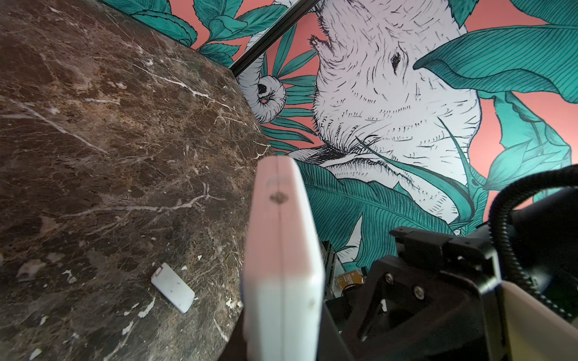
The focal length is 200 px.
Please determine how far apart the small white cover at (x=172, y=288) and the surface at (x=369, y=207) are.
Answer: Roughly 653 mm
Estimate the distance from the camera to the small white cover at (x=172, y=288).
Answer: Roughly 244 mm
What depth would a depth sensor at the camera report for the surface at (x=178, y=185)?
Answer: Roughly 326 mm
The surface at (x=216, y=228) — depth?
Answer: Roughly 353 mm
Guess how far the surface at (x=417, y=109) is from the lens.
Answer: Roughly 628 mm
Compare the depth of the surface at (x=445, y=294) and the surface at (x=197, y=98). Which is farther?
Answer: The surface at (x=197, y=98)
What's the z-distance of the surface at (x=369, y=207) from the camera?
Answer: Roughly 725 mm
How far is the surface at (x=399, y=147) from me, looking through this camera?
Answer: Roughly 662 mm
